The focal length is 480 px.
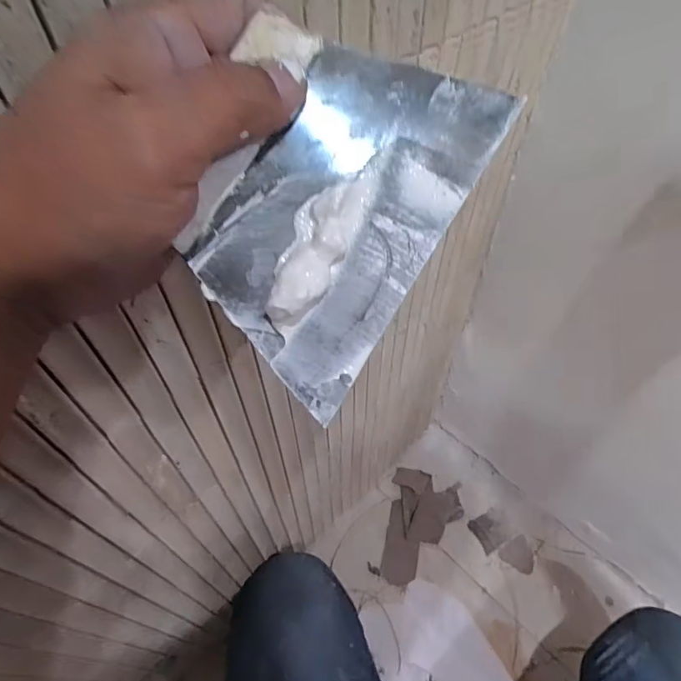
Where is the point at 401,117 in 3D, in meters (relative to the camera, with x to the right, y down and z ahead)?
(0.023, -0.082, 0.176)

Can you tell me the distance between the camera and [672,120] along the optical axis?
37.4 cm

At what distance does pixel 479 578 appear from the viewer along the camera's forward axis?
810 mm

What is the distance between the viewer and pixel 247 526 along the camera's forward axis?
0.56 m

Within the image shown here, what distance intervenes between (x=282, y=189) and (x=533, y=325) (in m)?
0.56

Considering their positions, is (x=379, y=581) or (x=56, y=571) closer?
(x=56, y=571)

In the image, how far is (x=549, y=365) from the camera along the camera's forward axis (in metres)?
0.68

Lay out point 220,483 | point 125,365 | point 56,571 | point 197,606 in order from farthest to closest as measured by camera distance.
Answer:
point 197,606, point 220,483, point 56,571, point 125,365

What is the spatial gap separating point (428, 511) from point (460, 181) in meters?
0.79

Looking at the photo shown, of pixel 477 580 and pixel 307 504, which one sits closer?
pixel 307 504

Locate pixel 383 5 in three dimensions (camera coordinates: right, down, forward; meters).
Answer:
(0.023, -0.176, 0.251)

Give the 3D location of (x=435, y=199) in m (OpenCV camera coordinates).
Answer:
(0.036, -0.053, 0.178)

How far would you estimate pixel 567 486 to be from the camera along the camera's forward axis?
75.6cm

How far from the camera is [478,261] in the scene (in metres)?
0.61

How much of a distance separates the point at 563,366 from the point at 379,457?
0.35 m

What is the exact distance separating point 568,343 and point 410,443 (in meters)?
0.42

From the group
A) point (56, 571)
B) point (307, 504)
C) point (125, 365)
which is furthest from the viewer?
point (307, 504)

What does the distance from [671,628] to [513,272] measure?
0.48 meters

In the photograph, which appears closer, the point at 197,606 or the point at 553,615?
the point at 197,606

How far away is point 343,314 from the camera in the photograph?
0.577 ft

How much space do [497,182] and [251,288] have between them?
42.9cm

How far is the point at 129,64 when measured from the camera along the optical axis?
0.14m

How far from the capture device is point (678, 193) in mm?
409
